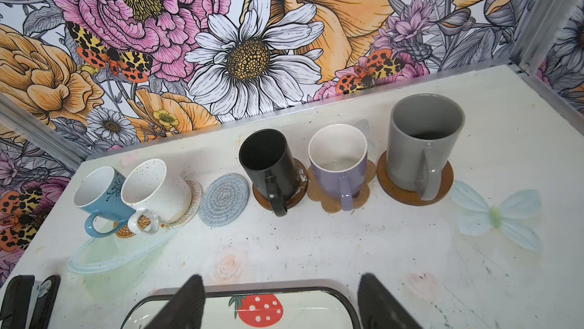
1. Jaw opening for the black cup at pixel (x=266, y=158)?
Around 0.074m, I'd say.
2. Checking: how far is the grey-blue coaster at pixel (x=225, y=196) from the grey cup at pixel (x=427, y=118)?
Looks like 0.370m.
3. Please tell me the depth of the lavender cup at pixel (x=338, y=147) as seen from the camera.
About 0.393m from the camera.
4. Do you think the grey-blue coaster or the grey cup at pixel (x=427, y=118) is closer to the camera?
The grey cup sits closer.
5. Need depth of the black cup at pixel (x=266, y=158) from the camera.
Its depth is about 0.408m.
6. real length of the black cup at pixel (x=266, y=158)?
It comes to about 0.122m.
